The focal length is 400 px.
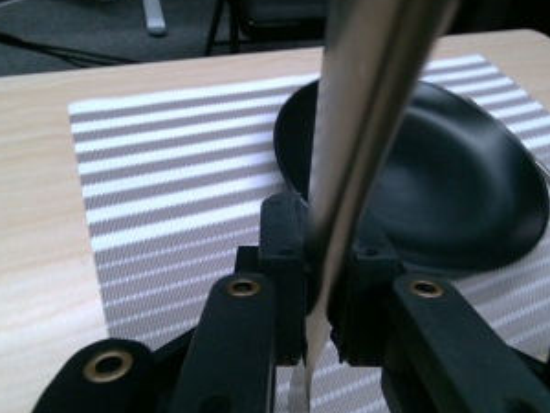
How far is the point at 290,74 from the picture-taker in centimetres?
39.5

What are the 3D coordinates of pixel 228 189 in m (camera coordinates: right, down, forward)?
(-0.034, -0.012, 0.292)

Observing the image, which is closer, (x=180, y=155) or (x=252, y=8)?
(x=180, y=155)

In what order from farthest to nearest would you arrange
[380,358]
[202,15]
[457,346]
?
[202,15]
[380,358]
[457,346]

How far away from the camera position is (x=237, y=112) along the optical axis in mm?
347

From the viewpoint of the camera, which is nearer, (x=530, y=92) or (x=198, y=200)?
(x=198, y=200)

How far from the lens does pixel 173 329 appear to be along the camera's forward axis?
0.735ft

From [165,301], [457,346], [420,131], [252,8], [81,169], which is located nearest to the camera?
[457,346]

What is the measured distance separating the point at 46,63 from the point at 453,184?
4.887ft

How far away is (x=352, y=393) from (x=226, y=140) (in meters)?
0.207

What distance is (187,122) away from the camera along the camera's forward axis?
1.091 feet

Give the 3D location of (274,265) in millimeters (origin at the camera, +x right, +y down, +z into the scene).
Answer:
(0, 12, 79)

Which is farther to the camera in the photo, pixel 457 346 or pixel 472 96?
pixel 472 96

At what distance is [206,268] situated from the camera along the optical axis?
250 millimetres

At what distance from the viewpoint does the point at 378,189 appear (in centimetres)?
30.1

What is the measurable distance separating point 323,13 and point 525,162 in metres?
0.763

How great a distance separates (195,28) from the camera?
161.2 centimetres

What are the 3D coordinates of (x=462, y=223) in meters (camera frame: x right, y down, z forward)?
(0.138, 0.012, 0.290)

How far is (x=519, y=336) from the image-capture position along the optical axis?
24.7cm

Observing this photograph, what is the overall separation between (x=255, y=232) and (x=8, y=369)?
0.511 ft

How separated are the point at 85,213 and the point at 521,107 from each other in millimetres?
424

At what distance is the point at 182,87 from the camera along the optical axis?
0.361 meters

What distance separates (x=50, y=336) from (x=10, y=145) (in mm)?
158
